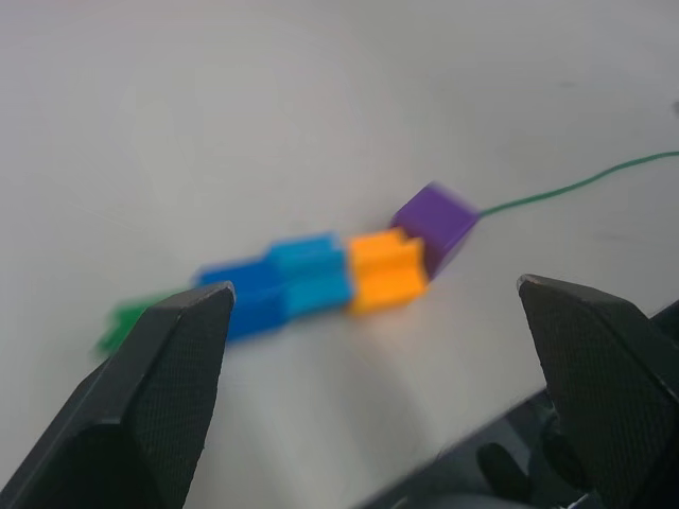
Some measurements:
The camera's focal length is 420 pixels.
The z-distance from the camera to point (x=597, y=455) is 7.1 cm.
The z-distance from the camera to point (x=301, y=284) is 16.9 cm.
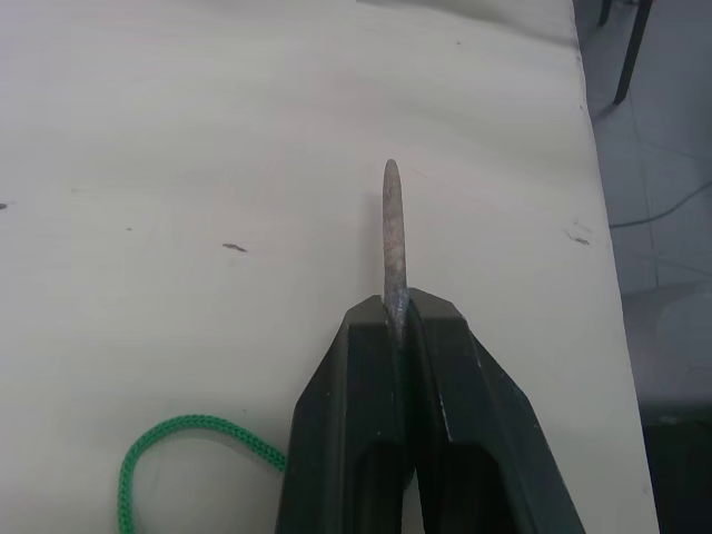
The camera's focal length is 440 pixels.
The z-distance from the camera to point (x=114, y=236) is 11.1 cm.
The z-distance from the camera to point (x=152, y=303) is 10.3 cm.
